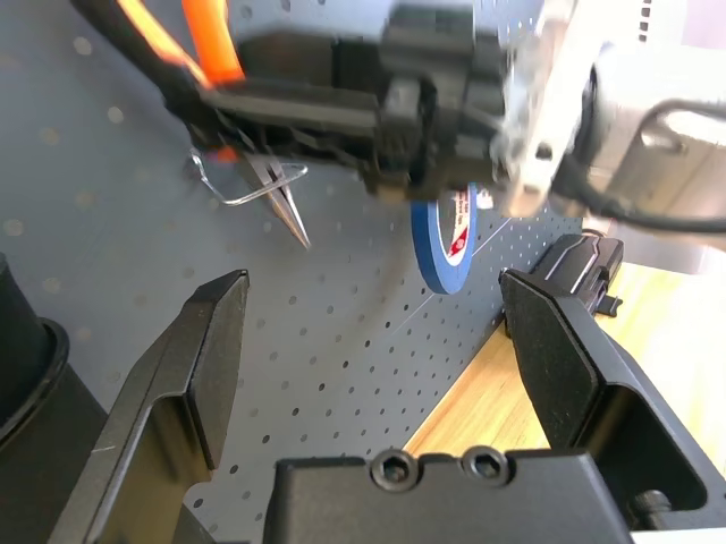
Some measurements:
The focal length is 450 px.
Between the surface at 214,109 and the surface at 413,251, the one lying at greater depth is the surface at 413,251.
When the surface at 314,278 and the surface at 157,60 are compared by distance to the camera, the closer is the surface at 157,60.
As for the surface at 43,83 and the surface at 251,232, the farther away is the surface at 251,232.
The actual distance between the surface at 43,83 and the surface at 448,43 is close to 13.8 cm.
